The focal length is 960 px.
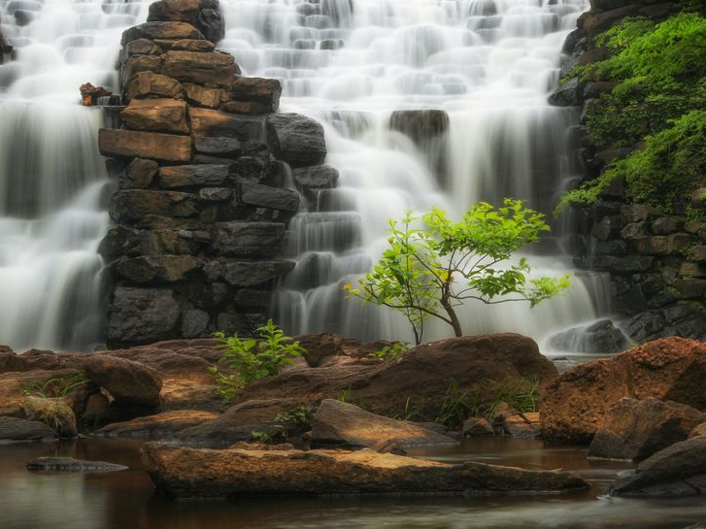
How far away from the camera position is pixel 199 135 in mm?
21416

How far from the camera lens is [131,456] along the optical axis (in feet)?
24.8

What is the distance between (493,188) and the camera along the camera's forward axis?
22392 mm

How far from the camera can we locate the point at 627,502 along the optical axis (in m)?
5.26

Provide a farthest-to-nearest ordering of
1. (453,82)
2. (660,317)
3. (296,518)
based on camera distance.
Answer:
(453,82)
(660,317)
(296,518)

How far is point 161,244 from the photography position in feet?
65.9

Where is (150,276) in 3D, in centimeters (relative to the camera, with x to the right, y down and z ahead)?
(-410, 24, 1943)

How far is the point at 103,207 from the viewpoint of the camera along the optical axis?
2175 centimetres

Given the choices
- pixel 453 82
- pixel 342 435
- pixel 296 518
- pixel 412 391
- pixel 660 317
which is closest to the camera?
pixel 296 518

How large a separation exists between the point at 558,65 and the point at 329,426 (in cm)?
2184

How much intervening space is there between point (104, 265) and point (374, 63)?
1244 cm

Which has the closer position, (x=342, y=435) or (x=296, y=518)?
(x=296, y=518)

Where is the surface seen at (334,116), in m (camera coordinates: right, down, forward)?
(-0.45, -3.59, 23.42)

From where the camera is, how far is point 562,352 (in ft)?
58.4

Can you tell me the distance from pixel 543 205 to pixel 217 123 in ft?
25.4

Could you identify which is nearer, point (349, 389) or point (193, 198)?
point (349, 389)

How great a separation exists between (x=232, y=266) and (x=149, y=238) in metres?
1.88

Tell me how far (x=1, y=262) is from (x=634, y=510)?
60.0ft

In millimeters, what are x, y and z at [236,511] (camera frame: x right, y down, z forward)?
(-627, 1327, 5178)

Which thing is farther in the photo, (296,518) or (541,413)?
(541,413)

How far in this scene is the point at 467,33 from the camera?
3045 centimetres

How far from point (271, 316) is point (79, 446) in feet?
36.9

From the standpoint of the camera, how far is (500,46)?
96.1ft
